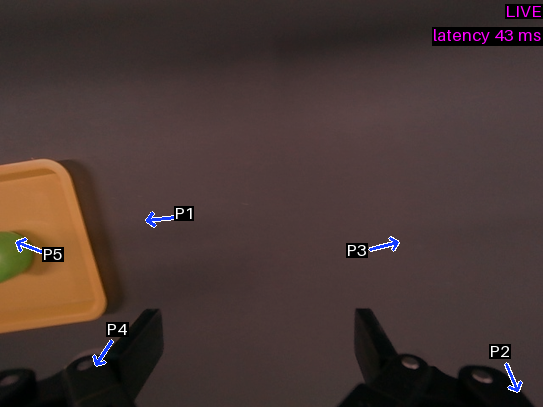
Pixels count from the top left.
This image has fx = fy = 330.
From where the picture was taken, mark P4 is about 106 mm away.
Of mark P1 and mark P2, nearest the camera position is mark P2.
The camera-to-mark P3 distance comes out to 539 mm.
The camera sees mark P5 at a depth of 504 mm.
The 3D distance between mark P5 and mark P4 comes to 524 mm.
